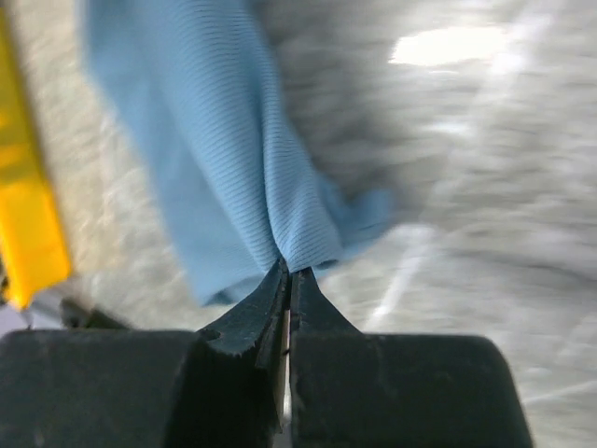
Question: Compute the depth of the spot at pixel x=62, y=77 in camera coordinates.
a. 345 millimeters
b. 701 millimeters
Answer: a

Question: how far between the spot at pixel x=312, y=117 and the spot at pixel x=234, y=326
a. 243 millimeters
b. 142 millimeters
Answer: b

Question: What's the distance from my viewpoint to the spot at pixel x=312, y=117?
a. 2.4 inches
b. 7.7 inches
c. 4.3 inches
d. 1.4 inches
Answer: b

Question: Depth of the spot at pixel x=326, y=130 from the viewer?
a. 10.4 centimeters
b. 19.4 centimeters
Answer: b

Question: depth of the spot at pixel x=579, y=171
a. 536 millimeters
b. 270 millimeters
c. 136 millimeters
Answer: c

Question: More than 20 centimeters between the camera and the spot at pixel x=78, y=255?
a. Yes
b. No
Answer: a

